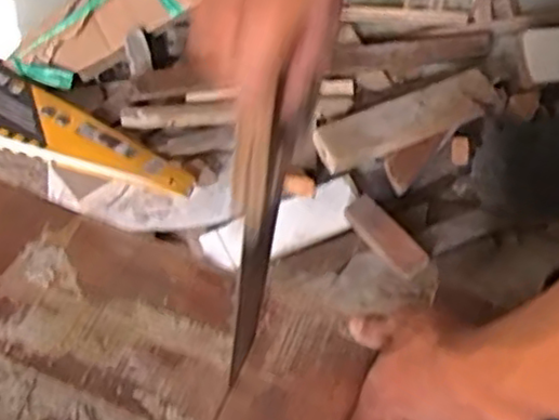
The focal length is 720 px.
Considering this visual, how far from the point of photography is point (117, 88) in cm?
87.7

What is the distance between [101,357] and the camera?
18.72 inches

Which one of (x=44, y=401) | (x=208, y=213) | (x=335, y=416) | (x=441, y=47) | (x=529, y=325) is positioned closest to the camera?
(x=529, y=325)

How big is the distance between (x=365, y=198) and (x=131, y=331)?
354 millimetres

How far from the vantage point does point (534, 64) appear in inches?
33.20

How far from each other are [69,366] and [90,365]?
0.013 m

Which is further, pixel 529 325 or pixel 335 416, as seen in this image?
pixel 335 416

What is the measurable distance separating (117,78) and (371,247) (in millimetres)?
393

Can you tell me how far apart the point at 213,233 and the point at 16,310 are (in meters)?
0.305

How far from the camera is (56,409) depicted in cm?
68.8

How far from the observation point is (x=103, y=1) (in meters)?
0.844

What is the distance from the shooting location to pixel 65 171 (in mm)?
813

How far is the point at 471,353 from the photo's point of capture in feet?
1.095

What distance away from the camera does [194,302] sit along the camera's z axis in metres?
0.499

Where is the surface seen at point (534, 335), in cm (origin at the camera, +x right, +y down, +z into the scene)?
(10.1, 4.9, 28.0)

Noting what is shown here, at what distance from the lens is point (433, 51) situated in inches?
35.58

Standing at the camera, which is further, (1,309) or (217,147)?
(217,147)

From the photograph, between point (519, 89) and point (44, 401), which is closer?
point (44, 401)

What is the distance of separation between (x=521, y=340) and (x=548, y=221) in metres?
0.517

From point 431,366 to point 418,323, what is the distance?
38mm

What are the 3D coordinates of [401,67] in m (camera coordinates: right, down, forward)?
(0.150, -0.175, 0.879)

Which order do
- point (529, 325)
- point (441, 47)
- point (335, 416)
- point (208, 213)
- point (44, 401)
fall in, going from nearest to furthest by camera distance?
point (529, 325)
point (335, 416)
point (44, 401)
point (208, 213)
point (441, 47)

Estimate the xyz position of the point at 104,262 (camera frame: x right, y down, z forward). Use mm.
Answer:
(-124, 37, 518)
